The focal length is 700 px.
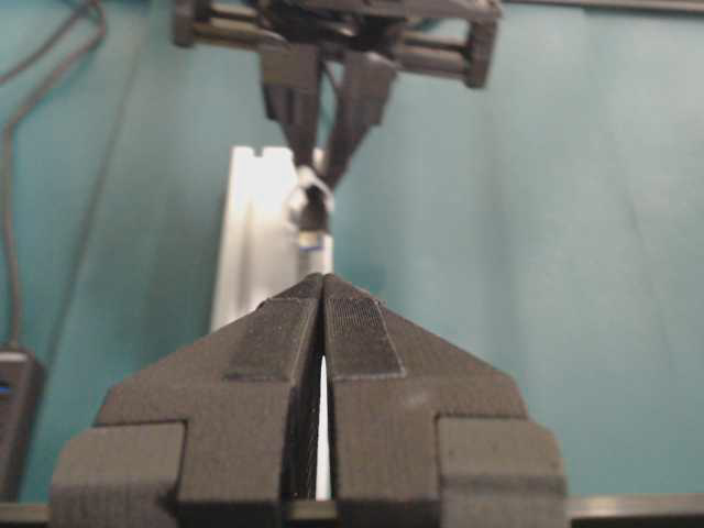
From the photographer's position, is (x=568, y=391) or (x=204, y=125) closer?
(x=568, y=391)

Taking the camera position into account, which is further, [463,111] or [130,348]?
[463,111]

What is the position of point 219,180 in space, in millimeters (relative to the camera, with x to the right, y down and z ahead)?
(-63, -43, 449)

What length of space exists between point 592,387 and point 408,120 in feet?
0.683

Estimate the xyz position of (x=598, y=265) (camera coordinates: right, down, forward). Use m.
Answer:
(0.159, 0.009, 0.422)

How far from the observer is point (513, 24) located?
1.780ft

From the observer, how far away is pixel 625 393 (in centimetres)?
37.7

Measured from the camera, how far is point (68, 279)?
404 mm

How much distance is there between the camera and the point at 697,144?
474mm

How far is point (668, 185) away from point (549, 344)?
14.6cm

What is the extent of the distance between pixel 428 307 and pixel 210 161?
16.4 centimetres

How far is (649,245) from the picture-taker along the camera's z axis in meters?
0.429

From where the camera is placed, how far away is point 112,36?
513 millimetres

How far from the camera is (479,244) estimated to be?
429mm

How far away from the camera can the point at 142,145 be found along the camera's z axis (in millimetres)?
463

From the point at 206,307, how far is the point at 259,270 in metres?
0.037

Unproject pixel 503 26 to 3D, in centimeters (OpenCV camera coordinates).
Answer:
(13.3, -16.5, 54.1)

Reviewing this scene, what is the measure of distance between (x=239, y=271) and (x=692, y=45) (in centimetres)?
37.9

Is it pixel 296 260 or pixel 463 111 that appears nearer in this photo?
pixel 296 260

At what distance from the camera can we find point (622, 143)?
475 mm
